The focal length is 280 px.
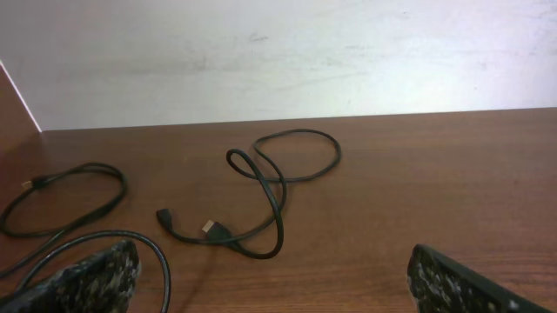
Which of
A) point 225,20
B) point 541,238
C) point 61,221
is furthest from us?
point 225,20

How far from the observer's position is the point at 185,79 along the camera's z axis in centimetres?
58.2

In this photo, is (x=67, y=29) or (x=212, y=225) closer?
(x=212, y=225)

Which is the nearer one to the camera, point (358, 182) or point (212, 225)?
point (212, 225)

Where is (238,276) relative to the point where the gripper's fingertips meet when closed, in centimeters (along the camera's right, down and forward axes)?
(-4.0, 8.7, 19.1)

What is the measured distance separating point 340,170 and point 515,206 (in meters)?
0.225

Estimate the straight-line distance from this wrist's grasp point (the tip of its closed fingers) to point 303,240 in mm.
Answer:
238

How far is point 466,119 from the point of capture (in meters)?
0.578

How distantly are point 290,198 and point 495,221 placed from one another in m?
0.249

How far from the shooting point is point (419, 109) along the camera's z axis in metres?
0.612

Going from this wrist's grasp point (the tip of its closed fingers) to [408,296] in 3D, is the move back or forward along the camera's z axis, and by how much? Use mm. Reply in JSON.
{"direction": "forward", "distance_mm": 162}

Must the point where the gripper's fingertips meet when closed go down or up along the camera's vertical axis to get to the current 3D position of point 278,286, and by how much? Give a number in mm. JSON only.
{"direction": "down", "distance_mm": 92}

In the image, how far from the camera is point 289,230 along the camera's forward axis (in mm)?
337

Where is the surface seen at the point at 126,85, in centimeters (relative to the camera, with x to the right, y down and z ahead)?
(-32.0, -15.0, 58.9)

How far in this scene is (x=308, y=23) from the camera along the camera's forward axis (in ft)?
1.737

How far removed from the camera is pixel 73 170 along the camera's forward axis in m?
0.474

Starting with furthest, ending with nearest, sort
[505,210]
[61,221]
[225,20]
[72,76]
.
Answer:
[72,76] → [225,20] → [61,221] → [505,210]

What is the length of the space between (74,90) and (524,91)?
954 millimetres

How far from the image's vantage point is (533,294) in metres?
0.254

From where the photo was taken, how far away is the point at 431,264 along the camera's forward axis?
3.32 inches

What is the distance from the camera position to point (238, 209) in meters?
0.374

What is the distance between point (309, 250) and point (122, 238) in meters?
0.223

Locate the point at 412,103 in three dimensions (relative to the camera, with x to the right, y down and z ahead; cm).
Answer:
(28.6, -11.7, 60.6)

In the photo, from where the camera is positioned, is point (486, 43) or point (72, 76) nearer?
point (486, 43)

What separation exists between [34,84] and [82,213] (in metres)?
0.396

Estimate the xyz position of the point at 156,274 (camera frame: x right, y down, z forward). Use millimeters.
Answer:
(-128, 122, 292)

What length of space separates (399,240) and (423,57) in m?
0.408
